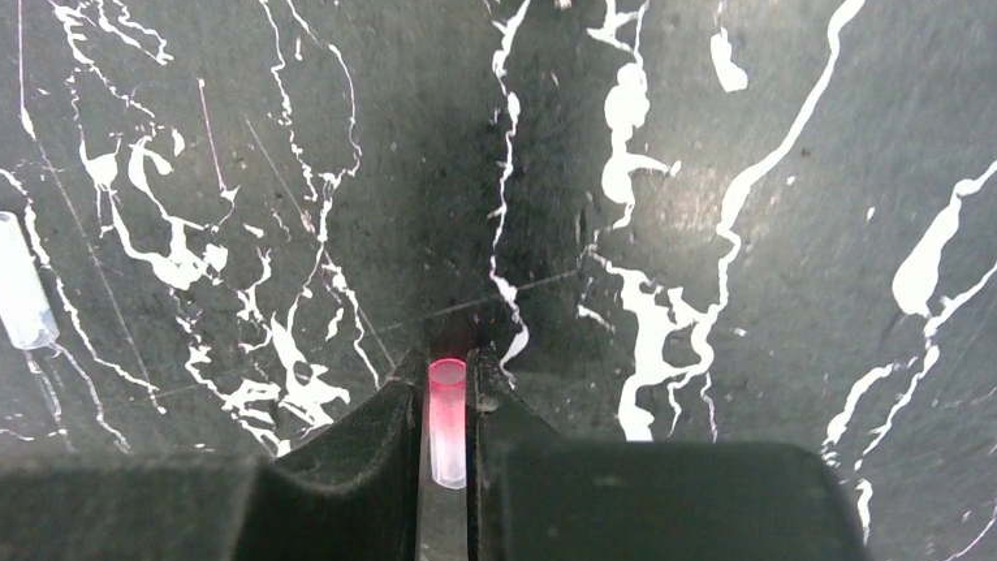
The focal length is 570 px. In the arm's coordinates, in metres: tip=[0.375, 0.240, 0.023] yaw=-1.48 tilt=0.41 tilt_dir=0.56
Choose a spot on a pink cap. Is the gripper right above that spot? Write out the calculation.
Pink cap: at (448, 369)
Going straight down, the gripper lands at: (453, 349)
Gap right in the image: about 0.000 m
Gap up in the image: about -0.005 m
Image right, in the arm's axes = (cos(yaw), sin(yaw)) = (cos(-1.48), sin(-1.48)) = (0.091, -0.996)
Image up, in the arm's axes = (-sin(yaw), cos(yaw)) = (0.996, 0.091)
Move = gap right * image right + gap up * image up = 0.000 * (0.091, -0.996) + (-0.005) * (0.996, 0.091) = (-0.005, 0.000) m
New position = tip + move = (0.375, 0.240) + (-0.005, 0.000) = (0.370, 0.240) m
Distance to move = sqrt((-0.005)^2 + 0.000^2) = 0.005 m
Lined up (within 0.02 m)? 0.005 < 0.02, so yes
